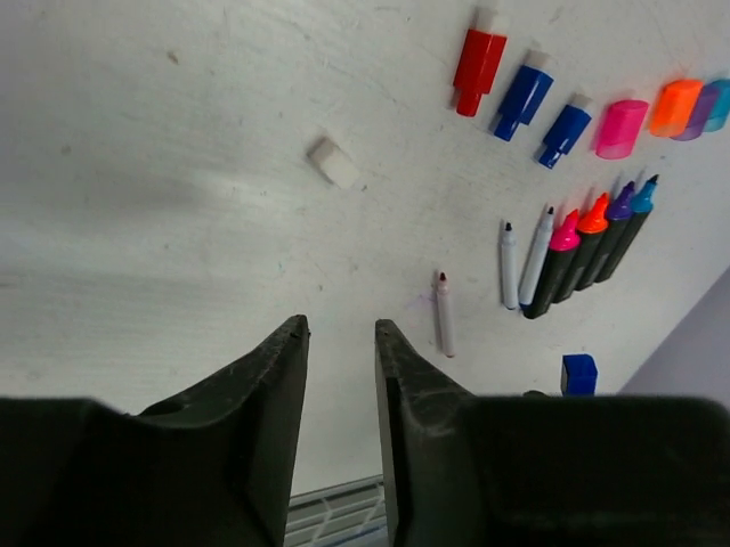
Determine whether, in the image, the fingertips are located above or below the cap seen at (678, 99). below
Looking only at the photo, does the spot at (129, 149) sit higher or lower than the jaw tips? higher
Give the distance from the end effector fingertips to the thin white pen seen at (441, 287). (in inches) 5.4 inches
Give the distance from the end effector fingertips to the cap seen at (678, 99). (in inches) 10.9 inches
